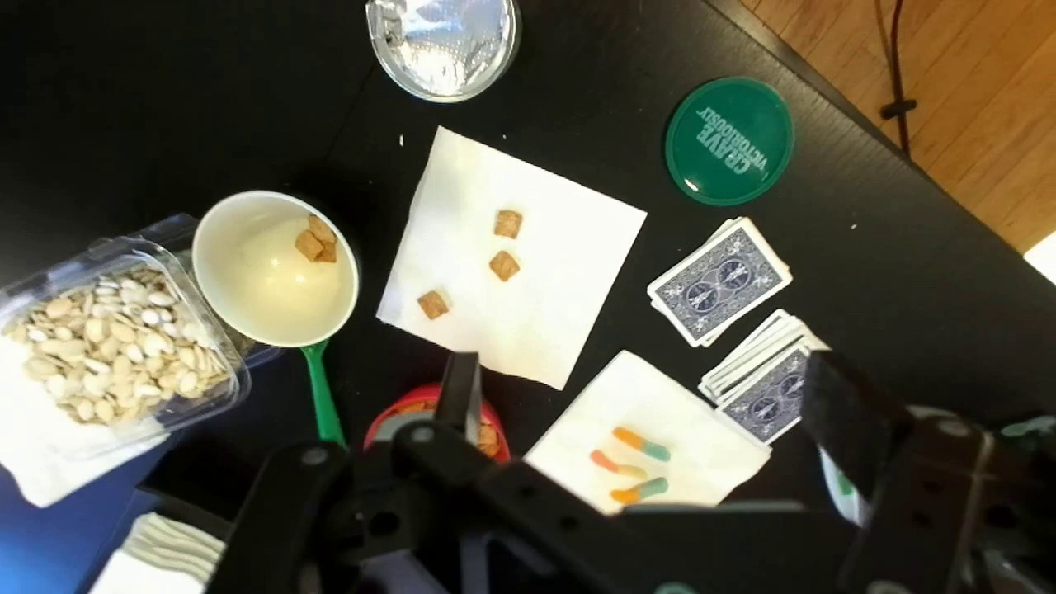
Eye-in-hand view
Does the lid fit in 5.8 in of space side to side? Answer: Yes.
how far away is the lid from the camera in this shot Answer: 16.9 in from the camera.
